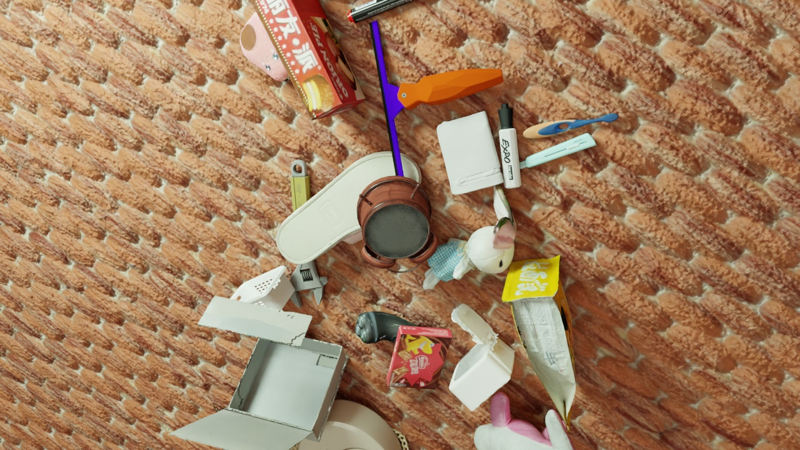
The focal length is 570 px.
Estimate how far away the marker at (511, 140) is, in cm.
86.3
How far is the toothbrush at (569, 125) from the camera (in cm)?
84.2
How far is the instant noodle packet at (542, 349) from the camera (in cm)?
86.4
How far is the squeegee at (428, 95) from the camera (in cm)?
85.1
